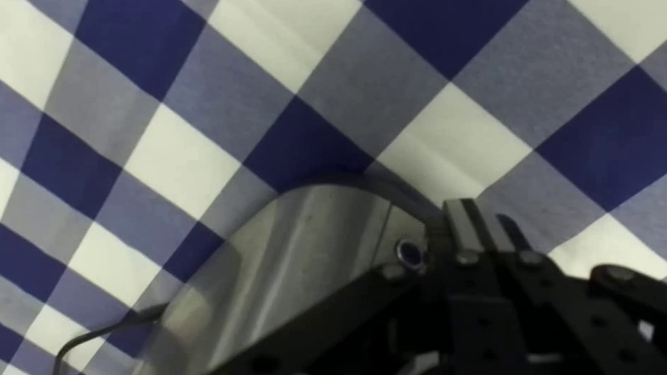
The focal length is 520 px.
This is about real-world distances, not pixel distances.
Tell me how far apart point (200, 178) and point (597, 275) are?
0.559ft

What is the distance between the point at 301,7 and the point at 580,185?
4.81 inches

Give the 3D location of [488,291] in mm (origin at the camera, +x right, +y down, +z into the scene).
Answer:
(34, 23, 113)

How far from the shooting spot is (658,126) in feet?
0.566

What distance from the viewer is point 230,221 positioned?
24.7cm

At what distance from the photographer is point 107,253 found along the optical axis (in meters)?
0.282

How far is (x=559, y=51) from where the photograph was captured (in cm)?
16.8

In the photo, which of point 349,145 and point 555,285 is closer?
point 555,285

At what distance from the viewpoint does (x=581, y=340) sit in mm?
92

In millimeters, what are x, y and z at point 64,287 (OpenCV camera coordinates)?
(-152, 57, 307)

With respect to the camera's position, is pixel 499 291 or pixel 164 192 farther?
pixel 164 192

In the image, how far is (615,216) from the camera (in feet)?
0.641

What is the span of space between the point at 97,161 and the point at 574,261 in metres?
0.215

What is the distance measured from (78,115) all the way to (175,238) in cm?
7.1

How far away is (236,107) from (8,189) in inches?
5.58

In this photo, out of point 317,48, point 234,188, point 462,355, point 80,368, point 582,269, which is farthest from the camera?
point 80,368

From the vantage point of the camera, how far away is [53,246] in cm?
29.0

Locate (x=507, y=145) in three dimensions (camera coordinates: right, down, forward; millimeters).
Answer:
(65, -16, 190)

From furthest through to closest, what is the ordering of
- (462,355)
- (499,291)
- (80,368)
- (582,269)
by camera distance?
(80,368) > (582,269) > (499,291) > (462,355)

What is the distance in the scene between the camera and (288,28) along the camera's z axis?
18.7 centimetres

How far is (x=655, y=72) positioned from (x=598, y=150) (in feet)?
0.107

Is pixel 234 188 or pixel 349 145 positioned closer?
pixel 349 145

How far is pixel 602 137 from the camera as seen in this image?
0.180 m
